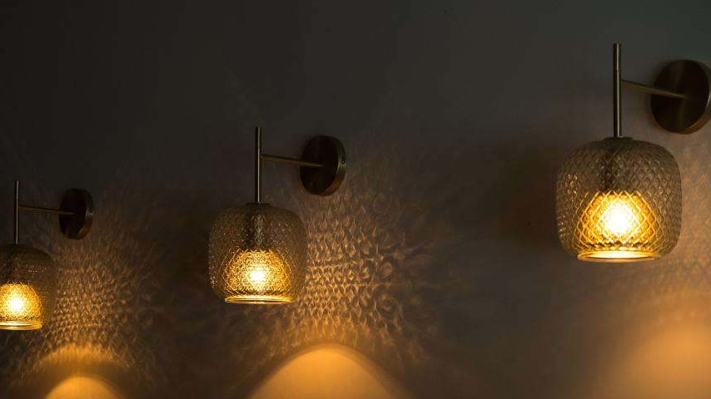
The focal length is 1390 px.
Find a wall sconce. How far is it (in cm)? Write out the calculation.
Position in the image: (270, 231)
Endpoints: (229, 301), (327, 136)
Size in pixels = sqrt((327 - 229)^2 + (301 - 136)^2) = 192 px
Real size ≈ 33.7 cm
Distance from the camera = focal length * real size / size in pixels = 1390 * 33.7 / 192 = 244.0 cm
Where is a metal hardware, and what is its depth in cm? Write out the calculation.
Position in the image: (310, 165)
Endpoints: (256, 163), (346, 165)
Size in pixels = sqrt((346 - 256)^2 + (165 - 163)^2) = 90 px
Real size ≈ 17.1 cm
Distance from the camera = focal length * real size / size in pixels = 1390 * 17.1 / 90 = 264.1 cm
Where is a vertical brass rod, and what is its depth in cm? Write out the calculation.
Position in the image: (617, 91)
Endpoints: (617, 43), (617, 138)
Size in pixels = 138 - 43 = 95 px
Real size ≈ 14.4 cm
Distance from the camera = focal length * real size / size in pixels = 1390 * 14.4 / 95 = 210.7 cm
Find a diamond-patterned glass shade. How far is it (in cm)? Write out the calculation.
Position in the image: (619, 200)
Endpoints: (558, 222), (679, 180)
Size in pixels = sqrt((679 - 558)^2 + (222 - 180)^2) = 128 px
Real size ≈ 18.9 cm
Distance from the camera = focal length * real size / size in pixels = 1390 * 18.9 / 128 = 205.2 cm
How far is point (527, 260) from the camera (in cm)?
233.3
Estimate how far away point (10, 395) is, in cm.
331.3
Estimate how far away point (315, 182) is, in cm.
264.1
